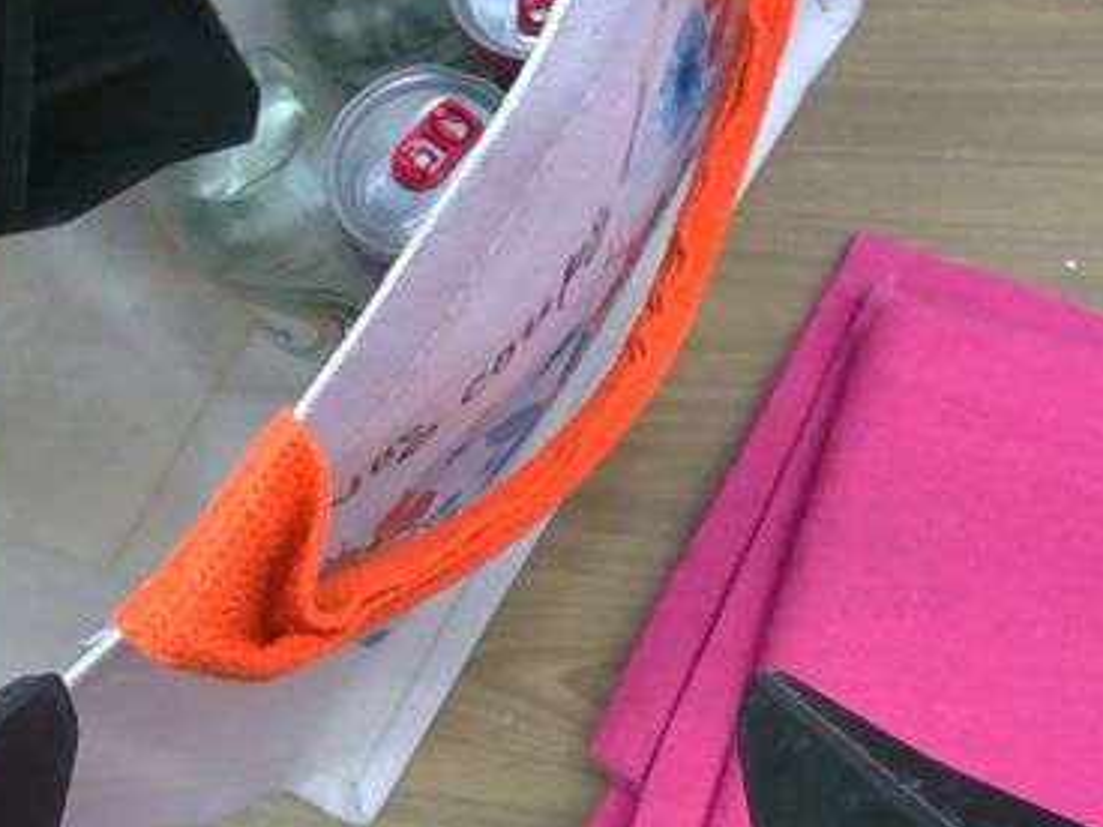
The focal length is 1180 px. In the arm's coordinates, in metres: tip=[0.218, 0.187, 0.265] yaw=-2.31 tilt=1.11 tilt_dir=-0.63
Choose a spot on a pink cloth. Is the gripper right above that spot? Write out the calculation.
Pink cloth: at (1080, 555)
Where the gripper would land: (592, 774)
Gap right in the picture ≈ 0.148 m
Gap up in the picture ≈ 0.058 m
Picture right, in the arm's axes = (cos(yaw), sin(yaw)) = (cos(-2.31), sin(-2.31)) = (-0.674, -0.739)
Picture up, in the arm's axes = (-sin(yaw), cos(yaw)) = (0.739, -0.674)
Move = gap right × picture right + gap up × picture up = 0.148 × (-0.674, -0.739) + 0.058 × (0.739, -0.674) = (-0.057, -0.148) m
Target = tip + move = (0.218, 0.187) + (-0.057, -0.148) = (0.161, 0.039) m
Distance to move = √((-0.057)² + (-0.148)²) = 0.159 m
Lined up (within 0.02 m)? 0.159 ≥ 0.02, so no
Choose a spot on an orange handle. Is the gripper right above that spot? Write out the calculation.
Orange handle: at (241, 603)
Where the gripper would land: (592, 774)
Gap right in the picture ≈ -0.025 m
Gap up in the picture ≈ 0.015 m
Picture right, in the arm's axes = (cos(yaw), sin(yaw)) = (cos(-2.31), sin(-2.31)) = (-0.674, -0.739)
Picture up, in the arm's axes = (-sin(yaw), cos(yaw)) = (0.739, -0.674)
Move = gap right × picture right + gap up × picture up = -0.025 × (-0.674, -0.739) + 0.015 × (0.739, -0.674) = (0.028, 0.008) m
Target = tip + move = (0.218, 0.187) + (0.028, 0.008) = (0.246, 0.195) m
Distance to move = √(0.028² + 0.008²) = 0.029 m
Lined up (within 0.02 m)? 0.029 ≥ 0.02, so no
